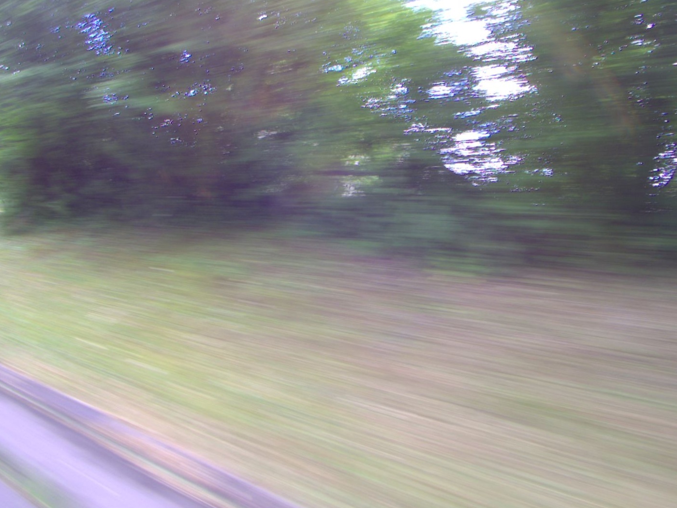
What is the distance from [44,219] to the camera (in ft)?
36.4

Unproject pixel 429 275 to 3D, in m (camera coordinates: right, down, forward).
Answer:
(1.09, 0.25, 5.70)

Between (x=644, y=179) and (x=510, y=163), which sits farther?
(x=644, y=179)

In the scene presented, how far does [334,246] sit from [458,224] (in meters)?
2.07

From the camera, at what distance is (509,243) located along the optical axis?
573 centimetres

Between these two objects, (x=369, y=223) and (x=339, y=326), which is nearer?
(x=339, y=326)

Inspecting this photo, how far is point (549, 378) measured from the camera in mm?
3754

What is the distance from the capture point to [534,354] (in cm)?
408

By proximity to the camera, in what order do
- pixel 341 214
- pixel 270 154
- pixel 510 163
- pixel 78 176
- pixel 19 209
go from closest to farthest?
pixel 510 163
pixel 341 214
pixel 270 154
pixel 19 209
pixel 78 176

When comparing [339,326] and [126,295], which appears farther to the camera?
[126,295]

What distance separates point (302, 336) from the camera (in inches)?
191

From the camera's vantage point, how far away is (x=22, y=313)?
6137 millimetres

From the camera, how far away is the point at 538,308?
4703 mm

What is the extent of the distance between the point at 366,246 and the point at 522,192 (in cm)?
215

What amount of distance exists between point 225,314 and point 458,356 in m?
2.75

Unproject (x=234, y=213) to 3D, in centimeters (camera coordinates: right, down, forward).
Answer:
(-201, -75, 925)

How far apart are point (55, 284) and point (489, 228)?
6.31 m

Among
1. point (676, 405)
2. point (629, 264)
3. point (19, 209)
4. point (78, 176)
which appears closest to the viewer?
point (676, 405)

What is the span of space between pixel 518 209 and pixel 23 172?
1040 cm

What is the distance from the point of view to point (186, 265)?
23.6 feet

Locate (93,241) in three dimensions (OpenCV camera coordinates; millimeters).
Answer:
(-4848, -231, 9475)

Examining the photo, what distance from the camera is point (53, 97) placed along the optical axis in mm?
7164

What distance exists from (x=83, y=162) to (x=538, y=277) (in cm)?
1147
